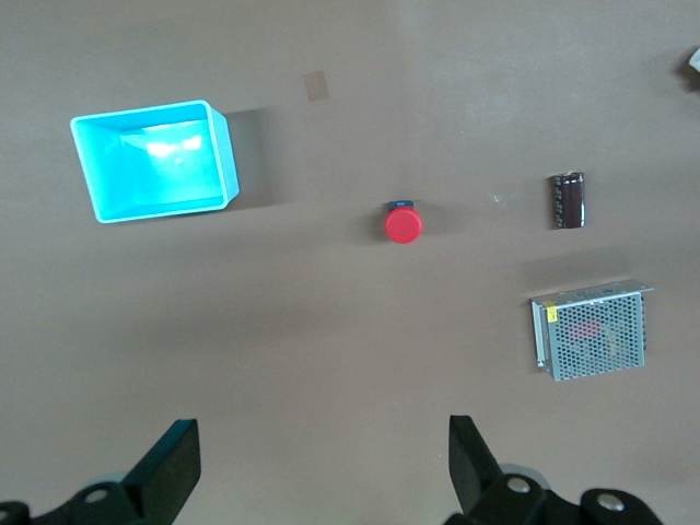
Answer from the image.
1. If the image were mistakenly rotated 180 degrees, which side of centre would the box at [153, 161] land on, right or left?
right
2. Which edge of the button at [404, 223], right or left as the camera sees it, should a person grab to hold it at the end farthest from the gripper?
right
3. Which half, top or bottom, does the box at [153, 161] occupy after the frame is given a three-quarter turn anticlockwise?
top
